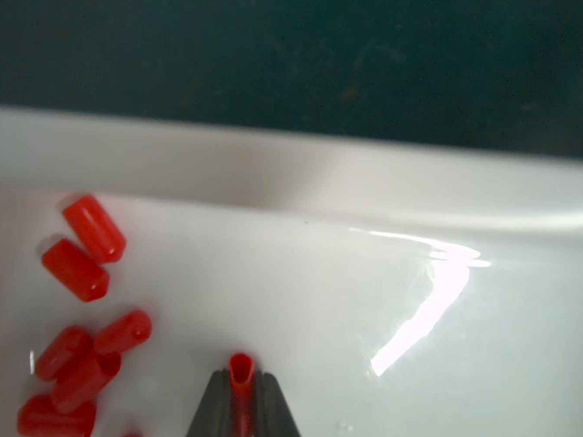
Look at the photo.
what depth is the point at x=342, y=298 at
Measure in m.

0.092

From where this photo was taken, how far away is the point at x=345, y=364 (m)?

0.096

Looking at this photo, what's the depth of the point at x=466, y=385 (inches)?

3.9

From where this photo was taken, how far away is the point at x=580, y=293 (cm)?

9.8

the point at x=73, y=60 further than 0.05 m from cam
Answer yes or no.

yes

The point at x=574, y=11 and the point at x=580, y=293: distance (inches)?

2.8

